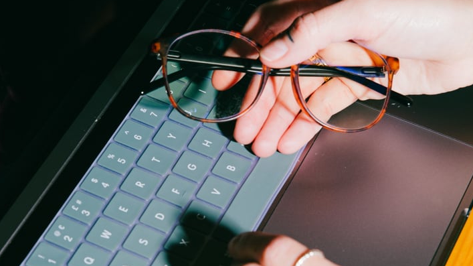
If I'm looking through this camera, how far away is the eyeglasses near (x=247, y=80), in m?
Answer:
around 0.568 m
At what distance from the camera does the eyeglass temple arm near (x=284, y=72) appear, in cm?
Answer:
around 56.6 cm
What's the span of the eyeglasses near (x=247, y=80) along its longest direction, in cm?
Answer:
around 13.6 cm
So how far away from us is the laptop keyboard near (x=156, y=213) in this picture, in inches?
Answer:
around 20.1 in
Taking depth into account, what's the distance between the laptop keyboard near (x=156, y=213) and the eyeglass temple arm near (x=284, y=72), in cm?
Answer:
around 11.3 cm
